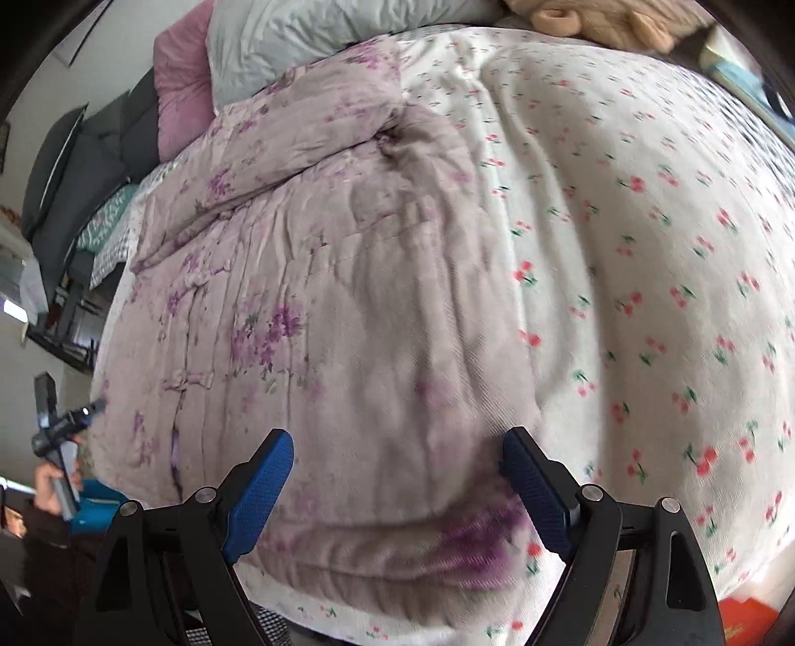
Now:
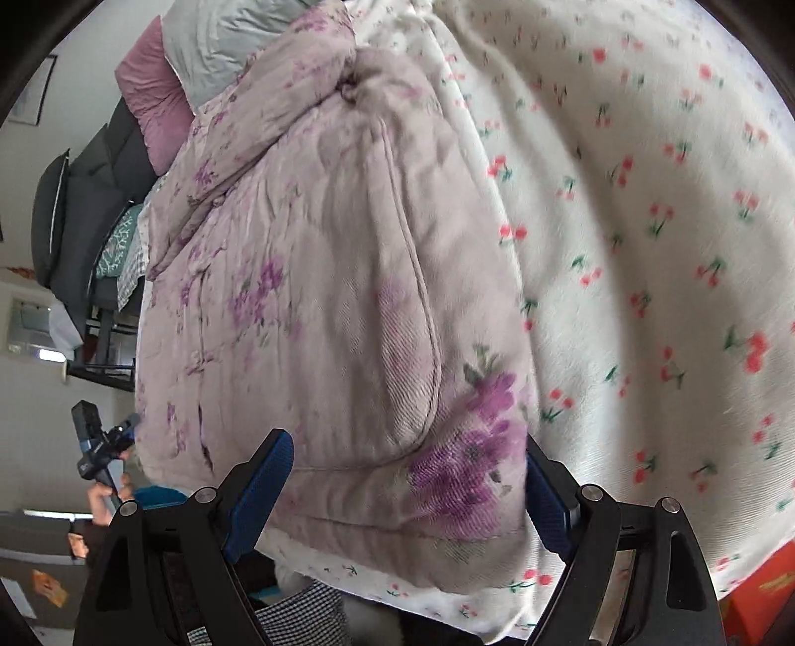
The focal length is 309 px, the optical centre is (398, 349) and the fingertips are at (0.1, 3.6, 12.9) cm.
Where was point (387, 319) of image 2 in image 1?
[435, 414]
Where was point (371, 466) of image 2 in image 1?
[393, 527]
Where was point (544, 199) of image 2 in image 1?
[560, 313]
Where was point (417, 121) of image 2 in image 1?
[466, 213]
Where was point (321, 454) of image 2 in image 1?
[332, 512]
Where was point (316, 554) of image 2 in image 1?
[291, 593]
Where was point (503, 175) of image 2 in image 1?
[527, 281]
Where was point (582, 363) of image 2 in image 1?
[567, 456]
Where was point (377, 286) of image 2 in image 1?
[424, 380]
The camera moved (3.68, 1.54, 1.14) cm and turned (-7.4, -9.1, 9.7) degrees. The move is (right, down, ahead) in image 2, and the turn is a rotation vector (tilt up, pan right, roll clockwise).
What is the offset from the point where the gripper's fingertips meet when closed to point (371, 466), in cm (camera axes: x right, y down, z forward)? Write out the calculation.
Same point in image 1: (393, 527)
Lens distortion: large, but it mostly cancels out here
Corrected for the turn = (393, 527) rotated by (7.4, 9.1, -9.7) degrees = (467, 474)
Shift in x = 467 − 371 = 96 px
Pixels from centre = 467 − 398 = 69 px
Depth = (focal length × move right − pixels from centre × move ahead) / shift = (309 × 3.68 − 69 × 1.14) / 96 = (1137.12 − 78.66) / 96 = 1058.46 / 96 = 11.0 cm
Right of the camera ≈ -1.0 cm
Down from the camera ≈ 4.4 cm
From the fingertips = (right, down, depth) − fingertips = (-1.0, 4.4, 11.0) − (0.1, 3.6, 12.9) = (-1.1, 0.8, -1.9) cm
Between the fingers? yes
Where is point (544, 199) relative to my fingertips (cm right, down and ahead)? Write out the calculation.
Same point in image 1: (560, 313)
Lens distortion: large, but it mostly cancels out here
Corrected for the turn = (560, 313) rotated by (7.4, 9.1, -9.7) degrees = (622, 230)
Shift in x = 622 − 544 = 78 px
Pixels from centre = 622 − 398 = 224 px
Depth = (focal length × move right − pixels from centre × move ahead) / shift = (309 × 3.68 − 224 × 1.14) / 78 = (1137.12 − 255.36) / 78 = 881.76 / 78 = 11.3 cm
Right of the camera ≈ 6.4 cm
Down from the camera ≈ -6.6 cm
From the fingertips = (right, down, depth) − fingertips = (6.4, -6.6, 11.3) − (0.1, 3.6, 12.9) = (6.3, -10.2, -1.6) cm
Between the fingers? no
